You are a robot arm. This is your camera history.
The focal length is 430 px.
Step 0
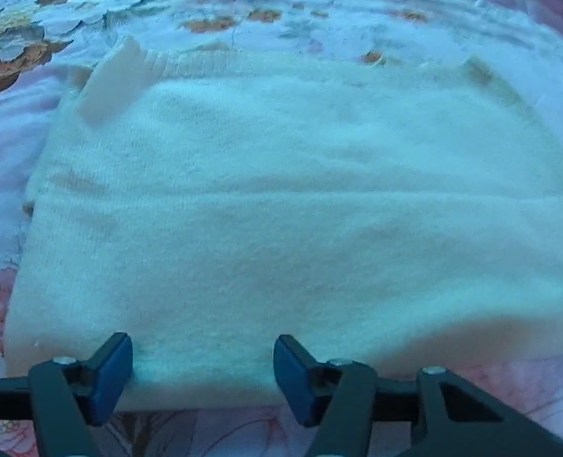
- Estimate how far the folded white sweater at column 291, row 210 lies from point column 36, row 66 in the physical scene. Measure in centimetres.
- 29.4cm
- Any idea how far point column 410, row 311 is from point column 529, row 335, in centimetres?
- 7.7cm
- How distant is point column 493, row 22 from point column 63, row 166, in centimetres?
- 62.5cm
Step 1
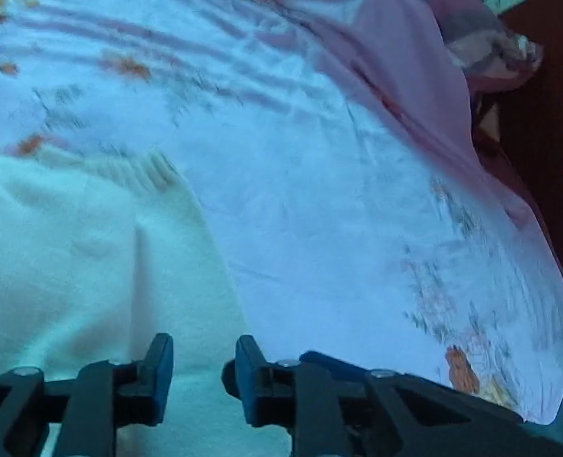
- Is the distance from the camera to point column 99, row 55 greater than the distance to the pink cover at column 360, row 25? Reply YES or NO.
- NO
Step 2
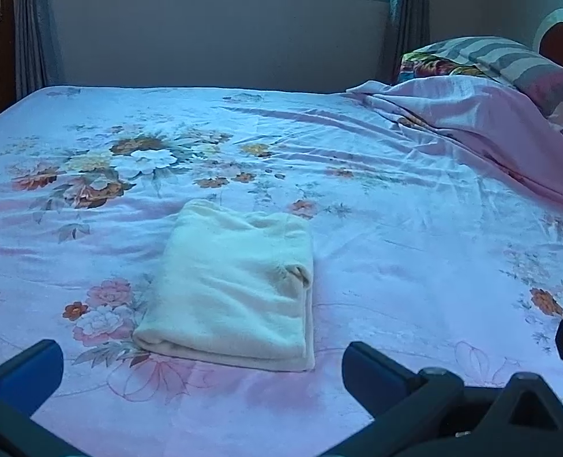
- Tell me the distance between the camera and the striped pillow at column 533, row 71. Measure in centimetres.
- 102.3cm
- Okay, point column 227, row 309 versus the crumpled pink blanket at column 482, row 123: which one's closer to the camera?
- Point column 227, row 309
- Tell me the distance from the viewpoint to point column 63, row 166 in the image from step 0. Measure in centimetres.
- 22.3cm
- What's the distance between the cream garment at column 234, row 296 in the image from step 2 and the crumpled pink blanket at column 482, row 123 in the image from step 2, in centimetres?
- 84.5cm
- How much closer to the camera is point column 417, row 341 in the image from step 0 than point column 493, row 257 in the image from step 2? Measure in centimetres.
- 49.4cm
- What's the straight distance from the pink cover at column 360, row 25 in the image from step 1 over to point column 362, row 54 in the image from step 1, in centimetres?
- 5.2cm
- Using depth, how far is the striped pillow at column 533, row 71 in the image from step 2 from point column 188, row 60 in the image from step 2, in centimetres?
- 163.1cm
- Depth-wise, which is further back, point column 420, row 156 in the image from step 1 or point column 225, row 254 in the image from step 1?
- Point column 420, row 156 in the image from step 1
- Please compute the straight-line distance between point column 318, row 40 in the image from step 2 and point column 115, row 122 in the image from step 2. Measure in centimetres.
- 135.6cm
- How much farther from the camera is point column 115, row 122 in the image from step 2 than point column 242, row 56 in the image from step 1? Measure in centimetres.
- 50.6cm
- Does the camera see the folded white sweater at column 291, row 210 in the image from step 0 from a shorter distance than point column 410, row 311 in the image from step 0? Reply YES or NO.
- NO
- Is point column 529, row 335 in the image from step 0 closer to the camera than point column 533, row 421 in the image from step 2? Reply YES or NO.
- NO
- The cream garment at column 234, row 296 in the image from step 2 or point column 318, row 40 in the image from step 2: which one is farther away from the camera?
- Point column 318, row 40 in the image from step 2
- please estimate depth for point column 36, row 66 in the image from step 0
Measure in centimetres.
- 33.6cm
